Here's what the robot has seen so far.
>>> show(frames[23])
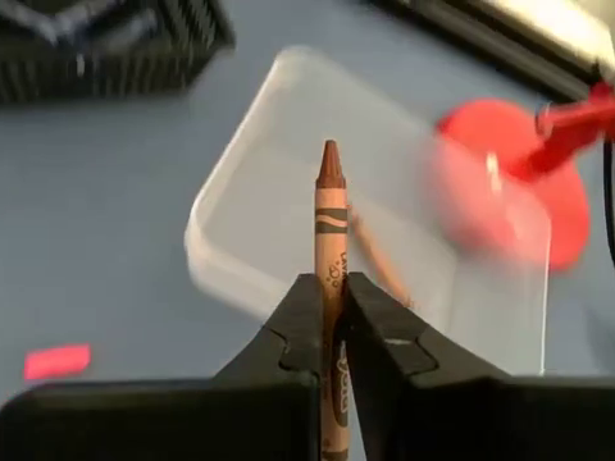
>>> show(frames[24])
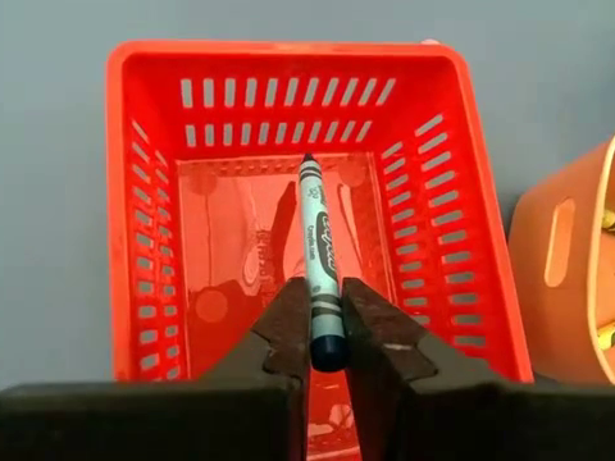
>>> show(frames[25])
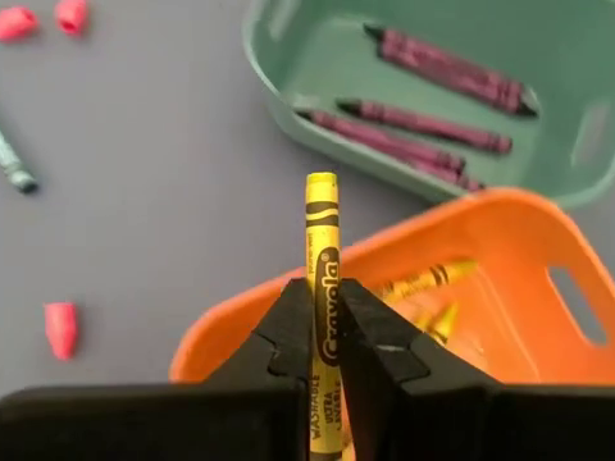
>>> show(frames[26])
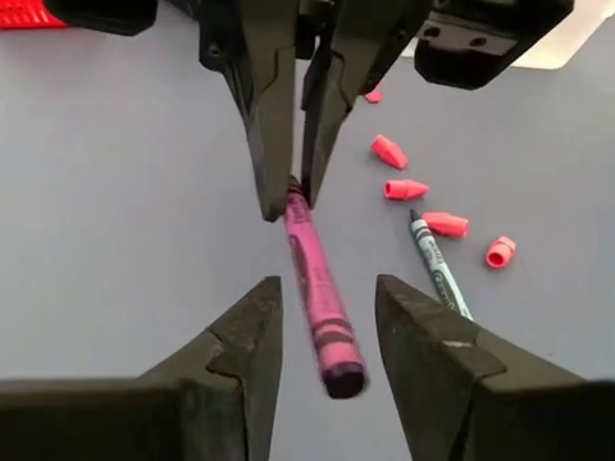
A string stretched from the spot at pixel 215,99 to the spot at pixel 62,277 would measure sixteen centimetres.
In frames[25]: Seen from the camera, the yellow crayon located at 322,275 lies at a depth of ten centimetres.
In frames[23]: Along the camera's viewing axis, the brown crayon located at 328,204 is eleven centimetres out.
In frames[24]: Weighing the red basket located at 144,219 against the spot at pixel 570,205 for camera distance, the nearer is the red basket located at 144,219.
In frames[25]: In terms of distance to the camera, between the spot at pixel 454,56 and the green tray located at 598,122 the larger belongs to the spot at pixel 454,56.
